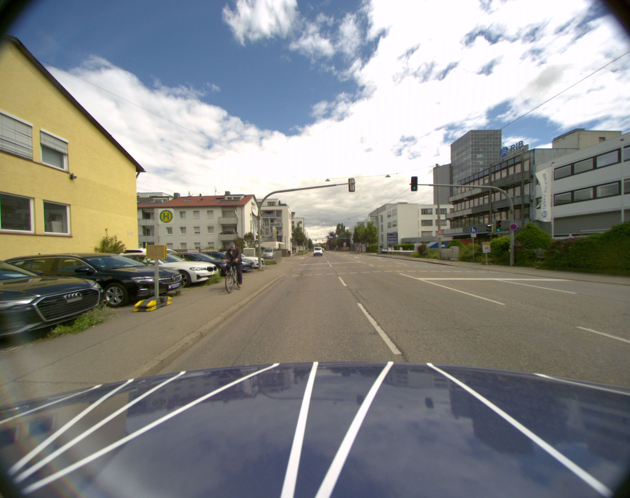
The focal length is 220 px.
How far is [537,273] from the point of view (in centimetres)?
1265

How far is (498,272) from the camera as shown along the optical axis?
1389cm

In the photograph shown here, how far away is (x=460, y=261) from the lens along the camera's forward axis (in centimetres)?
2097

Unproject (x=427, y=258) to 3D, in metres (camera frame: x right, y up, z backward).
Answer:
(13.58, -0.88, -26.89)

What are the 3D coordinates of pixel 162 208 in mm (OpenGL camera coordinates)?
(-25881, 7287, -37364)

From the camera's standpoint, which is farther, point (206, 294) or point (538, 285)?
point (538, 285)

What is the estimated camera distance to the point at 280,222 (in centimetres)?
7421

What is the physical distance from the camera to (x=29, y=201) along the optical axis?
10.1 meters

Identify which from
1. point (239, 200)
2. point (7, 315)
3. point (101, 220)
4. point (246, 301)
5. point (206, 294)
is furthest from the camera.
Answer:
point (239, 200)

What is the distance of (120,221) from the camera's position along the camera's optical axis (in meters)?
14.9

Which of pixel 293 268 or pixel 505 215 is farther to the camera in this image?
pixel 505 215

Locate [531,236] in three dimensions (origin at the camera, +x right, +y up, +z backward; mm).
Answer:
(14276, 968, -14681)

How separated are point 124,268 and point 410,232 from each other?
73.4 m

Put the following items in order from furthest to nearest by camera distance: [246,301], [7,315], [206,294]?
[206,294] > [246,301] > [7,315]

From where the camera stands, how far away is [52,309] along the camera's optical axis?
12.4ft

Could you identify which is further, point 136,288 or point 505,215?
point 505,215

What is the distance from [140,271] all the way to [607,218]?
44.3 meters

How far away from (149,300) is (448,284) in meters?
10.9

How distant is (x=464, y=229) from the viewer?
4558 cm

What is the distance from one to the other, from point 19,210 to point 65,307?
13952 mm

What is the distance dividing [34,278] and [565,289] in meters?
16.2

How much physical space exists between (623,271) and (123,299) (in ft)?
63.5

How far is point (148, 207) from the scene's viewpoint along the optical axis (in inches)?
1444
